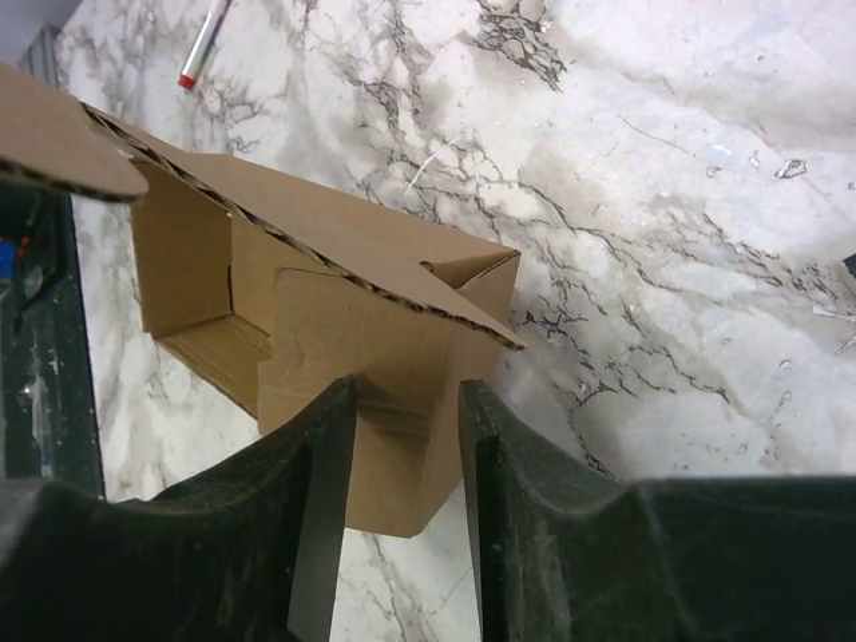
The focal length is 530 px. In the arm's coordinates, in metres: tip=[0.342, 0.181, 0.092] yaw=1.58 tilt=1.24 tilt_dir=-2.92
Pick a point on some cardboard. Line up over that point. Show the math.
Cardboard: pixel (284, 284)
Going straight down, the gripper lands at: (406, 388)
Gap right in the picture ≈ -0.022 m
Gap up in the picture ≈ 0.026 m
Picture right, in the arm's axes = (cos(yaw), sin(yaw)) = (cos(1.58), sin(1.58)) = (-0.009, 1.000)
Picture up, in the arm's axes = (-sin(yaw), cos(yaw)) = (-1.000, -0.009)
Move = gap right × picture right + gap up × picture up = -0.022 × (-0.009, 1.000) + 0.026 × (-1.000, -0.009) = (-0.026, -0.022) m
Target = tip + move = (0.342, 0.181) + (-0.026, -0.022) = (0.316, 0.159) m
Distance to move = √((-0.026)² + (-0.022)²) = 0.034 m
Lined up before moving (within 0.02 m)? 0.034 ≥ 0.02, so no
